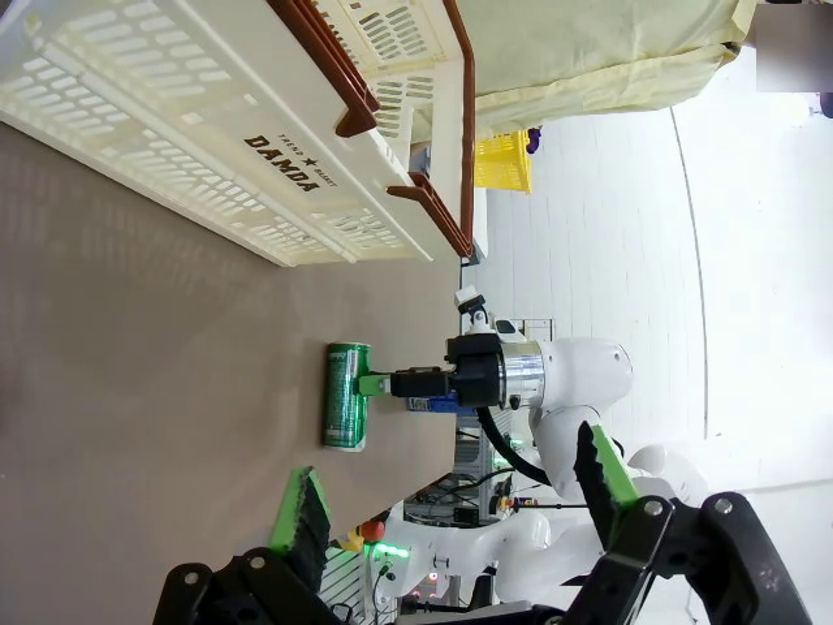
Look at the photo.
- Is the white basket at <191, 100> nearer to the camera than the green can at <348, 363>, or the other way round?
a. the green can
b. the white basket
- b.
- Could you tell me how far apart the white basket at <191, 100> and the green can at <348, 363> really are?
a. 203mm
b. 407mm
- b.
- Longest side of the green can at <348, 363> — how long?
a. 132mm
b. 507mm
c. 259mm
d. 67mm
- a.
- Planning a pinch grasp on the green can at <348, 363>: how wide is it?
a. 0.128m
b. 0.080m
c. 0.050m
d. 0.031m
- c.
